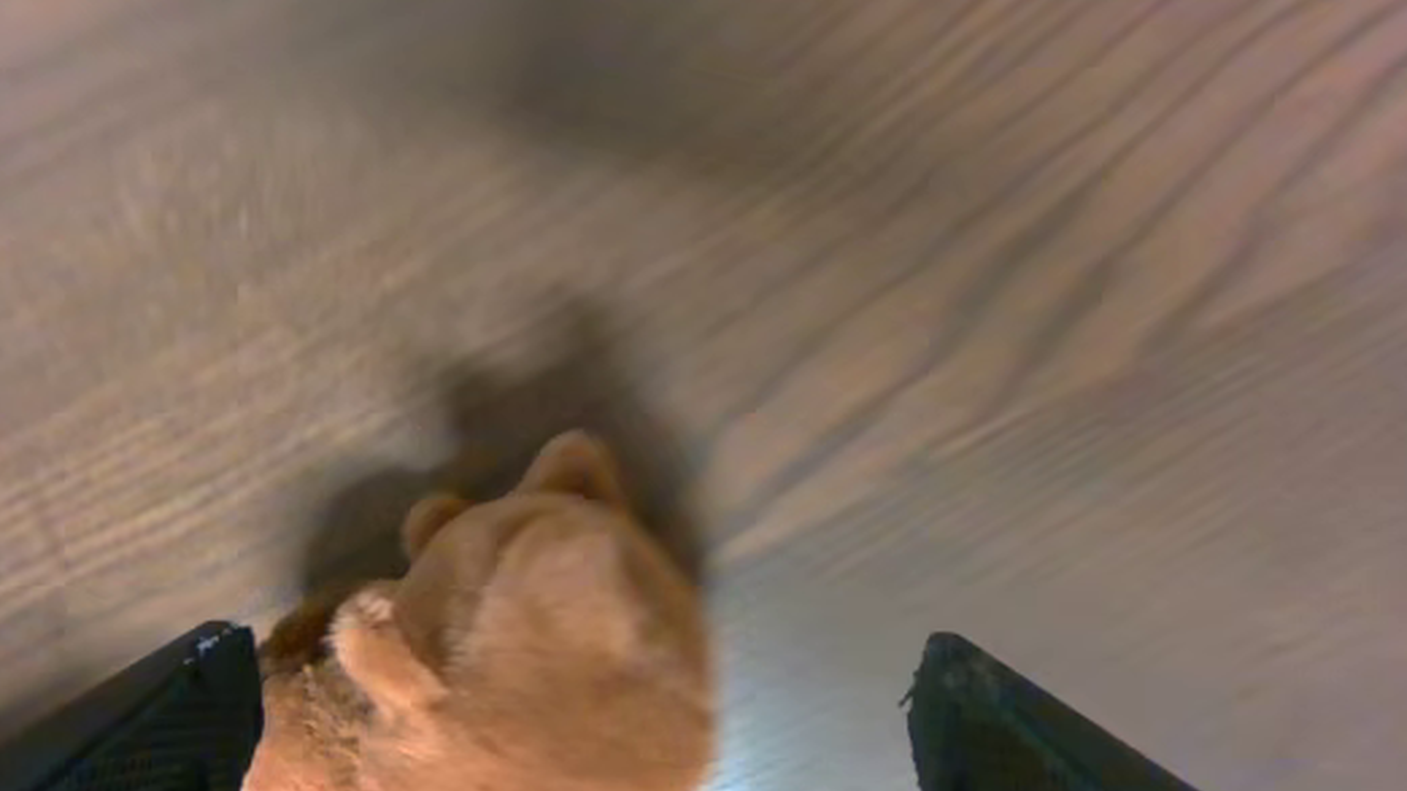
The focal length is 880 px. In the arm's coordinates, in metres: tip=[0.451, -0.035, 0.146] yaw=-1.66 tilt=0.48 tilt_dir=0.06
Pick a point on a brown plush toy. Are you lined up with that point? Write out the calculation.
Brown plush toy: at (490, 732)
Spot straight below the gripper: (609, 567)
Offset right in the picture ≈ -0.023 m
Offset up in the picture ≈ -0.032 m
Picture right, in the arm's axes = (cos(yaw), sin(yaw)) = (cos(-1.66), sin(-1.66)) = (-0.089, -0.996)
Picture up, in the arm's axes = (-sin(yaw), cos(yaw)) = (0.996, -0.089)
Move = offset right × picture right + offset up × picture up = -0.023 × (-0.089, -0.996) + (-0.032) × (0.996, -0.089) = (-0.030, 0.026) m
New position = tip + move = (0.451, -0.035) + (-0.030, 0.026) = (0.421, -0.009) m
Length of the move = √((-0.030)² + 0.026²) = 0.040 m
Lined up (within 0.02 m)? 0.040 ≥ 0.02, so no
